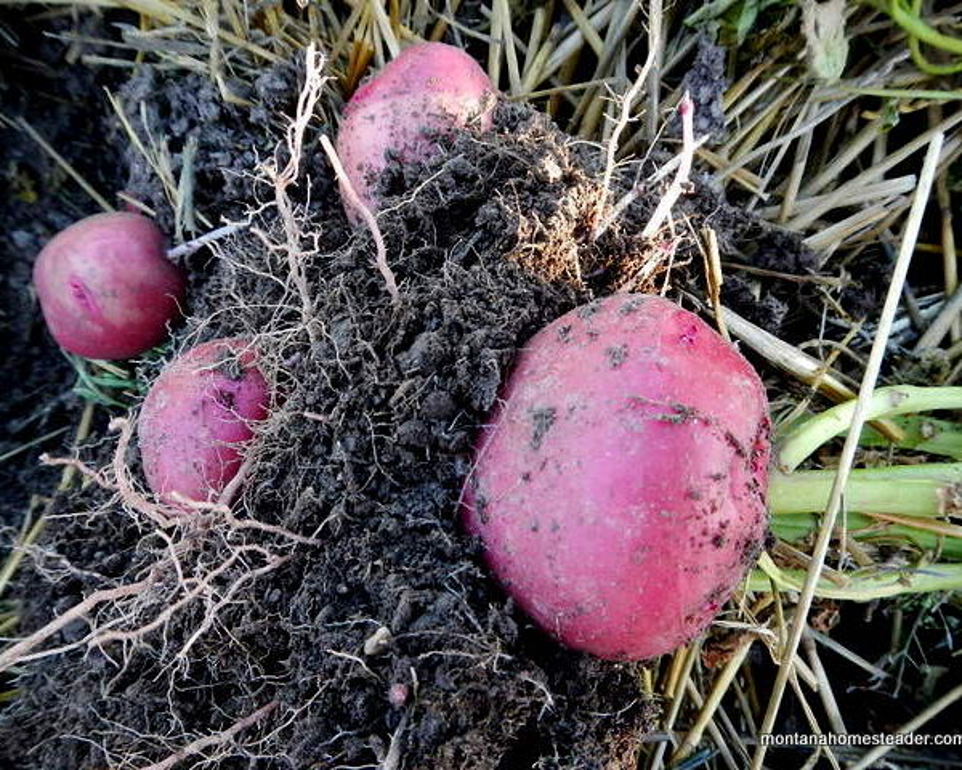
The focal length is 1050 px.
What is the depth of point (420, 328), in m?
0.308
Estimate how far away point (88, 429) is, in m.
0.408
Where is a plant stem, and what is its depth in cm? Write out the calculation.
Pixel: (868, 490)
Opposite edges: (768, 494), (961, 483)
Size in pixels = sqrt((961 - 768)^2 + (494 - 483)^2) = 193 px
True size ≈ 5.6 cm
Depth = focal length * true size / size in pixels = 1050 * 5.6 / 193 = 30.5 cm
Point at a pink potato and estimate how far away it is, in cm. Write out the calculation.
Pixel: (622, 478)
Opposite edges: (597, 655), (648, 299)
Size in pixels = sqrt((648 - 597)^2 + (655 - 299)^2) = 360 px
True size ≈ 9.6 cm
Depth = focal length * true size / size in pixels = 1050 * 9.6 / 360 = 28.0 cm
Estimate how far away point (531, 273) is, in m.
0.310
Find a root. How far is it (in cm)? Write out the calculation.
Pixel: (291, 178)
Opposite edges: (310, 336), (313, 44)
Size in pixels = sqrt((313 - 310)^2 + (336 - 44)^2) = 292 px
True size ≈ 8.6 cm
Depth = focal length * true size / size in pixels = 1050 * 8.6 / 292 = 30.9 cm
